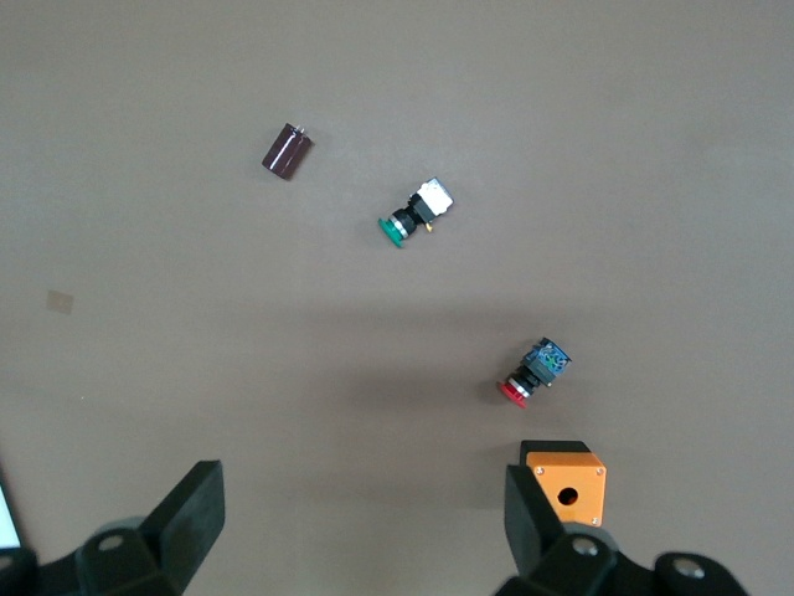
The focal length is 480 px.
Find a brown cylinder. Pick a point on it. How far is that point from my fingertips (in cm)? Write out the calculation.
Where the fingertips would meet: pixel (368, 474), depth ≈ 16.4 cm
Brown cylinder: pixel (282, 160), depth ≈ 50.1 cm
Ahead = object depth − fingertip depth = 50.1 − 16.4 = 33.7 cm
Right of the fingertips ≈ -11.2 cm
Down from the fingertips ≈ -20.5 cm
Total distance = √(ahead² + right² + down²) = √(33.7² + (-11.2)² + (-20.5)²) = 41.0 cm
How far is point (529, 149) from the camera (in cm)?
51.9
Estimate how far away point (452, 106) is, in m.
0.513
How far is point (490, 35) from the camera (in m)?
0.502
